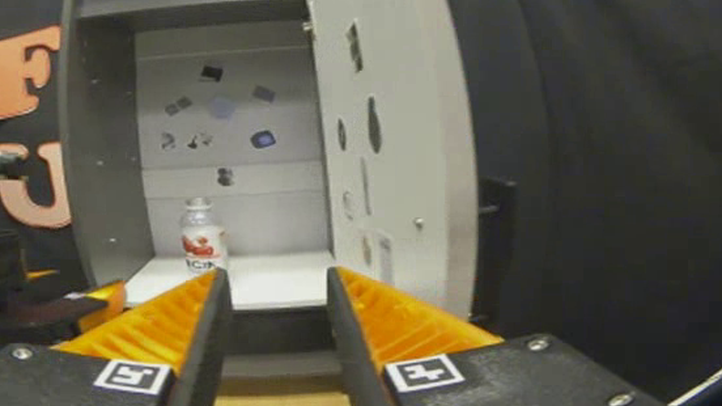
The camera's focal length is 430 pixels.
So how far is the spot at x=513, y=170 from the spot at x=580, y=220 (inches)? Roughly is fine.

12in

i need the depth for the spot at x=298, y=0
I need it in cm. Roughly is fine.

61cm

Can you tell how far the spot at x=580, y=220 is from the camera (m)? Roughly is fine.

1.21m

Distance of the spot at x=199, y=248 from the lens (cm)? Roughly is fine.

67cm

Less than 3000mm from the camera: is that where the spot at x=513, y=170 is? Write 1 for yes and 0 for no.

1

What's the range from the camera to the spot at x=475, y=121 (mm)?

1201mm

